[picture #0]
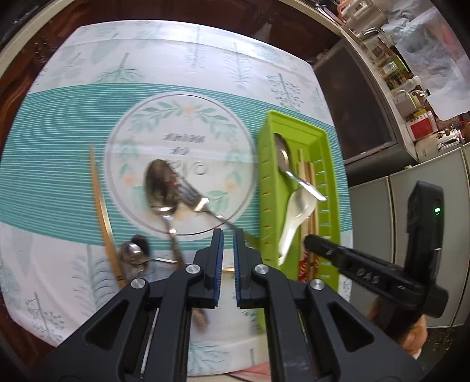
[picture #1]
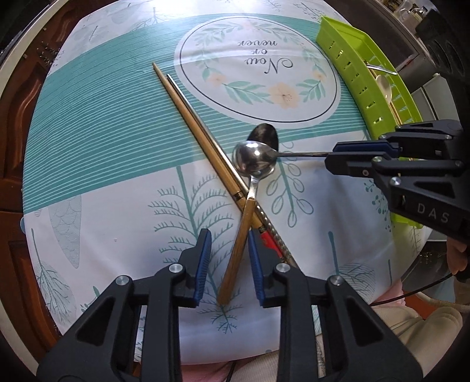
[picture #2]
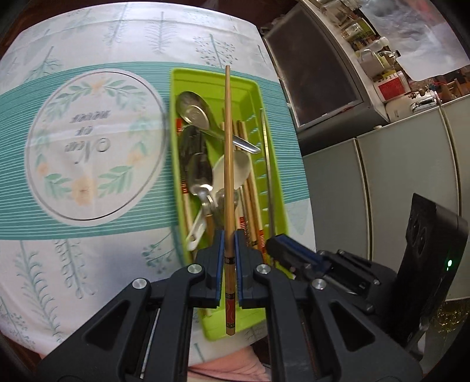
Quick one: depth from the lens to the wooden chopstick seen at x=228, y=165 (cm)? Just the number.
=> 13.5
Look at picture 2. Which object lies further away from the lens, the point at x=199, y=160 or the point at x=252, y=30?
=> point at x=252, y=30
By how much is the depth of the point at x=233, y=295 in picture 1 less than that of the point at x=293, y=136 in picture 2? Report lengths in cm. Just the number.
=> 17.5
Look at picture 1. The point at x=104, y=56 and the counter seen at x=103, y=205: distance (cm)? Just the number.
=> 20.2
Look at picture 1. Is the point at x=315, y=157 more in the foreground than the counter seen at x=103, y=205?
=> no
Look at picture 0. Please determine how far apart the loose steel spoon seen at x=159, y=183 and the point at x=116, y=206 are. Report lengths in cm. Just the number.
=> 6.1
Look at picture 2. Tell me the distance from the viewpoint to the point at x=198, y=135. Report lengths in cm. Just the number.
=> 17.9
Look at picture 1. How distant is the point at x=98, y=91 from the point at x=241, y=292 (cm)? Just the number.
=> 24.6
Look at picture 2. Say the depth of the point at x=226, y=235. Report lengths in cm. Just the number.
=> 12.1
